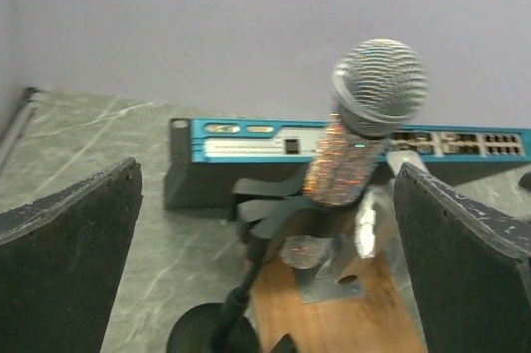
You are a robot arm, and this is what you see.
> Operator check: the microphone @ <378, 74> left or right of TCP?
right
> What depth would a depth sensor at the camera report for the microphone @ <378, 74>? Use cm. Digits only.
26.6
